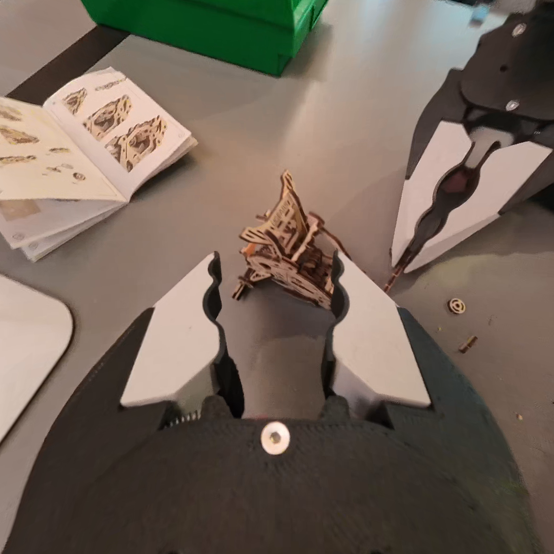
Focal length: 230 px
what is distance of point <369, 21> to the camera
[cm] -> 34.5 cm
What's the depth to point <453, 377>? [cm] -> 6.5 cm
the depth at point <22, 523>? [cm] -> 4.1 cm
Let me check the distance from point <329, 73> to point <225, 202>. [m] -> 0.236 m
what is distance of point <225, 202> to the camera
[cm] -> 22.4 cm
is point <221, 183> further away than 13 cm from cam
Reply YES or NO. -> YES
